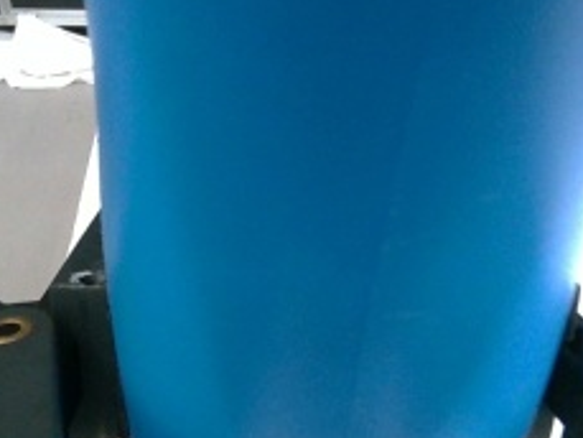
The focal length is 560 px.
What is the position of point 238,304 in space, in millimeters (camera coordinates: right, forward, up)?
(-5, 55, -8)

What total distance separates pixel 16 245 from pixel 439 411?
1.26 m

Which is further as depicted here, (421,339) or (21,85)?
(21,85)

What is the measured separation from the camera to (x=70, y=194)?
1.29 meters

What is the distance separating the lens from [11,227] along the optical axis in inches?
47.20

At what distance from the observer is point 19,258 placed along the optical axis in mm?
1132

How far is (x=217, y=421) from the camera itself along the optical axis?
64 mm

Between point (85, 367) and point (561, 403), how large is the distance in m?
0.07

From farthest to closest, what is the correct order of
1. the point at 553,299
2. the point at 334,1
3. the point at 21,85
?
the point at 21,85
the point at 553,299
the point at 334,1

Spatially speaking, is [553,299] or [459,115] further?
[553,299]

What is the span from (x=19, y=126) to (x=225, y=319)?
1661 mm

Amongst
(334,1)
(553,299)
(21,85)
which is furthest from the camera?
(21,85)

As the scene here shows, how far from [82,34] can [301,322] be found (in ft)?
6.45

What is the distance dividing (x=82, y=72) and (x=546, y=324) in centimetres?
179.9

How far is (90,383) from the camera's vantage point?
0.08 metres

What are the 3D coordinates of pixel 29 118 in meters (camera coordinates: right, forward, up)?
(-0.764, 1.533, 0.293)

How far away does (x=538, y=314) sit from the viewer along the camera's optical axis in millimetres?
64

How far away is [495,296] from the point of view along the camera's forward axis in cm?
5.7

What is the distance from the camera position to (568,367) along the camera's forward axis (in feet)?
0.26

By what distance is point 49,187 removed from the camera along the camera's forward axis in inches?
51.63

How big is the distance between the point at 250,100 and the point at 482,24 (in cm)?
1.8

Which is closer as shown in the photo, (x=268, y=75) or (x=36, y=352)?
(x=268, y=75)

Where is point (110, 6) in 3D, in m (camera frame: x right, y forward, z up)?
(-0.016, 0.046, 0.018)
